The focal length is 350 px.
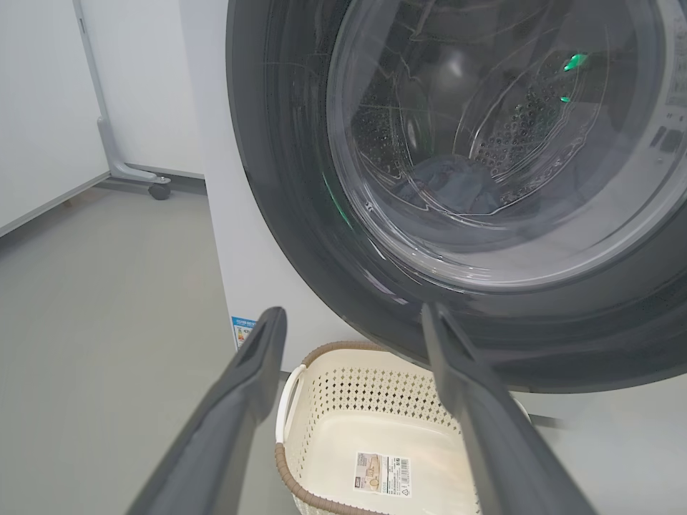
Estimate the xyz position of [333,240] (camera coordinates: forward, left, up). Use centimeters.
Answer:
(37.4, 0.9, 1.7)

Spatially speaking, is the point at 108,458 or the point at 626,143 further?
the point at 108,458

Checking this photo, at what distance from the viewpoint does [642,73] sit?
277 mm

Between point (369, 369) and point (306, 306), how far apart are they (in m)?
0.130

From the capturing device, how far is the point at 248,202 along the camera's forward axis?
1.259ft

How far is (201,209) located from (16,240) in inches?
16.77

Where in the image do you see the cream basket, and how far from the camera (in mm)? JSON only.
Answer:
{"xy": [347, 400], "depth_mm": 519}

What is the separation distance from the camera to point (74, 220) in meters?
0.875

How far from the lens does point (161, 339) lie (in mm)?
618

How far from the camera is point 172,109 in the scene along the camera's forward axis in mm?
852

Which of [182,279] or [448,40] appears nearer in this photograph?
[448,40]

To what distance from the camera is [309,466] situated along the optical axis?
0.461 m

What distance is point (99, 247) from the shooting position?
805mm

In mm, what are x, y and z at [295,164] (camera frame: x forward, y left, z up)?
(337, 45, 90)

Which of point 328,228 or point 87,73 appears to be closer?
point 328,228

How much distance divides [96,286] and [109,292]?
0.036 meters

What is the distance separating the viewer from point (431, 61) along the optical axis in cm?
31.4

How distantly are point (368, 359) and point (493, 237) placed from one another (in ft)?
0.764
